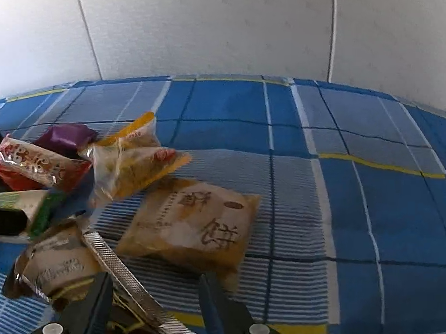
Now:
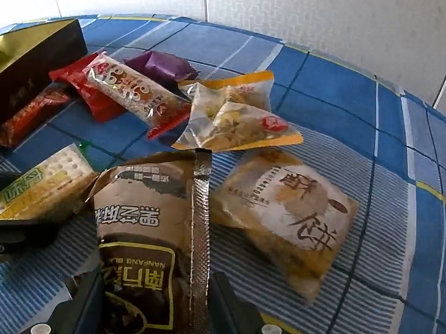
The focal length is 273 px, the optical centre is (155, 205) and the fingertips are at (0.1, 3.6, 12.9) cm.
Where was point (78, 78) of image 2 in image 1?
out of view
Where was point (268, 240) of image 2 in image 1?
[178, 254]
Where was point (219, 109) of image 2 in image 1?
[117, 161]
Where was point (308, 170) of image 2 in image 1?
[203, 185]
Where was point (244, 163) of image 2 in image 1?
[146, 199]
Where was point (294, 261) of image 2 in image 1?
[208, 264]
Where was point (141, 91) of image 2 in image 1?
[43, 163]
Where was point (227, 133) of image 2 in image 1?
[129, 178]
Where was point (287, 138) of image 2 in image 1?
[177, 163]
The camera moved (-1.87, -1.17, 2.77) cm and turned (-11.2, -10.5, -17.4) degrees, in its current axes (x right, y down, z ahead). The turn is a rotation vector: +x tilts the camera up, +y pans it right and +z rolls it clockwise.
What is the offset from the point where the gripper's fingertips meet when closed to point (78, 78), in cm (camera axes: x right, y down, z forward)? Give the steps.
Same point in image 1: out of view, so can't triangulate
Depth by eye: about 24.8 cm
Right of the camera: about -7.8 cm
Down from the camera: about -12.9 cm
Offset = (right, down, depth) - fingertips = (-7.8, -12.9, 24.8) - (0.1, 3.6, 12.9) = (-7.9, -16.5, 11.9) cm
Would the fingertips close on that exact spot? no
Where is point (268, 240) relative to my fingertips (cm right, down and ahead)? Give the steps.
Same point in image 1: (178, 254)
Lens distortion: too large to triangulate
Depth by eye: about 12.5 cm
Right of the camera: about 5.5 cm
Down from the camera: about 1.7 cm
Offset = (right, down, depth) - fingertips = (5.5, 1.7, 12.5) - (0.1, 3.6, 12.9) = (5.4, -1.9, -0.4) cm
Would the fingertips close on that exact spot? no
